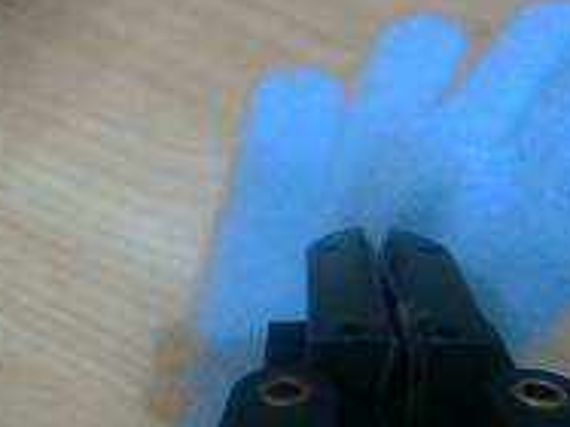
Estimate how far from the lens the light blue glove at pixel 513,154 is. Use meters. It's about 0.208 meters away.
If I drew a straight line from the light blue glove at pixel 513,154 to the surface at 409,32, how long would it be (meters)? approx 0.065 meters
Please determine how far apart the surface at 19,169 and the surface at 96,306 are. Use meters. About 0.063 meters.
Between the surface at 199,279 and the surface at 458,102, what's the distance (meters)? About 0.104 meters.
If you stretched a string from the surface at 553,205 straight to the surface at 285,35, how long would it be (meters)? It comes to 0.117 meters.
